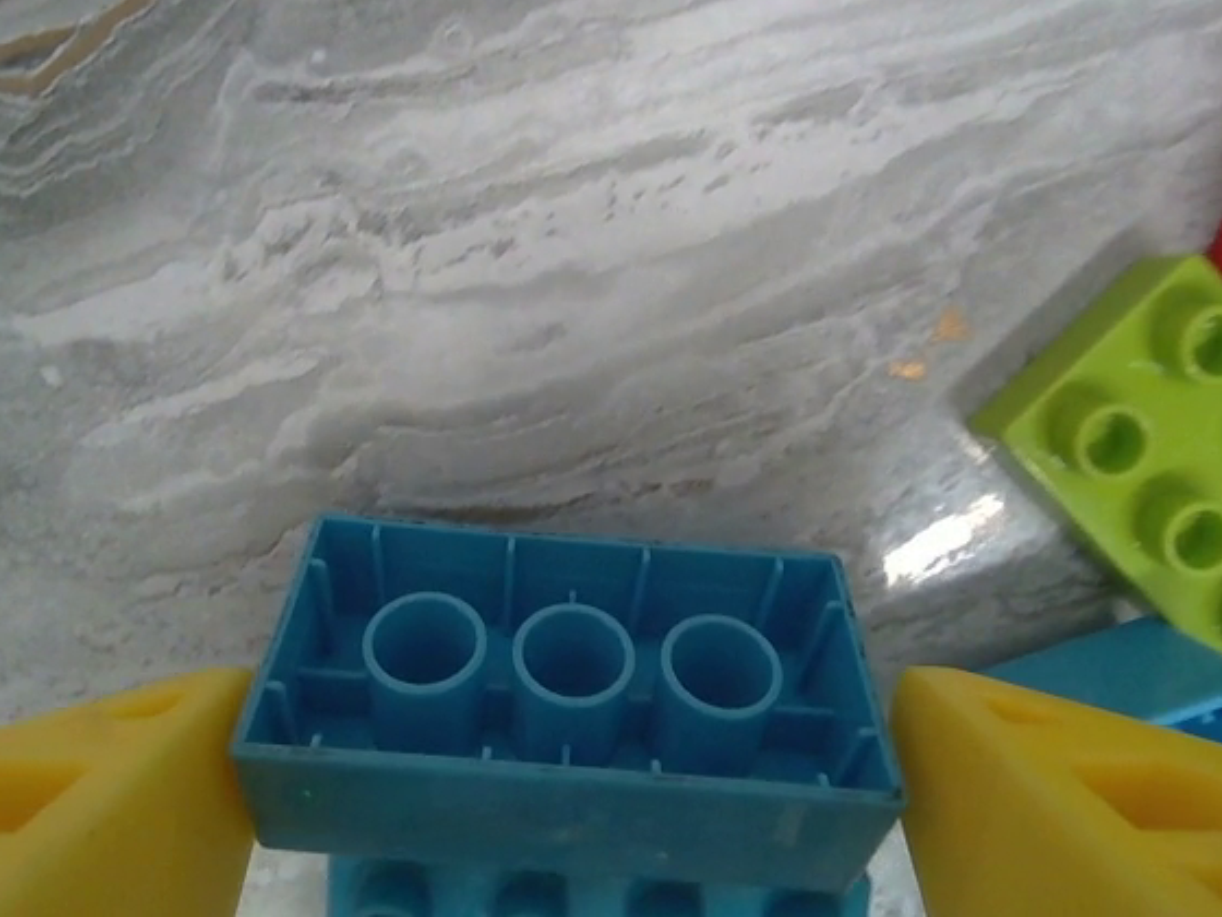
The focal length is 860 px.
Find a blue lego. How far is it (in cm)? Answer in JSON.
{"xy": [365, 885], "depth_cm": 9.5}
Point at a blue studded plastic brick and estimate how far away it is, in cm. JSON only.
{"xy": [476, 697], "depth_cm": 8.6}
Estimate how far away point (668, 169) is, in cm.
10.7
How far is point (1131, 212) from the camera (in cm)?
10.8
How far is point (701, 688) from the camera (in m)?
0.093
